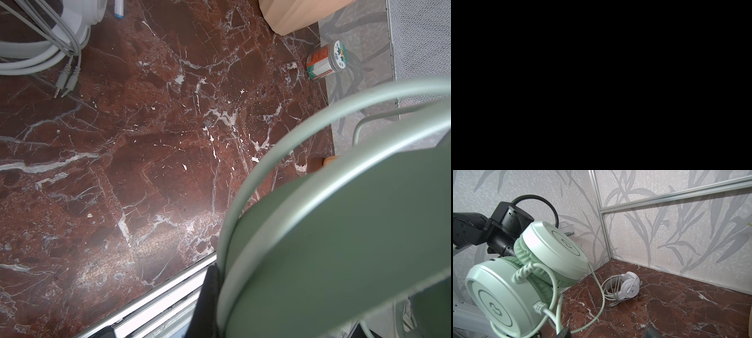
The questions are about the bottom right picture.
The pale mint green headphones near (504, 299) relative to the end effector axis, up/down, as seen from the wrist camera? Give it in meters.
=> up: 0.010 m
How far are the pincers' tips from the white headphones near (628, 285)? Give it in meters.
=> ~0.448 m
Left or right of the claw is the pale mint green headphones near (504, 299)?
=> left
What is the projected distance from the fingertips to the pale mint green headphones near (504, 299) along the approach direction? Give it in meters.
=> ~0.028 m
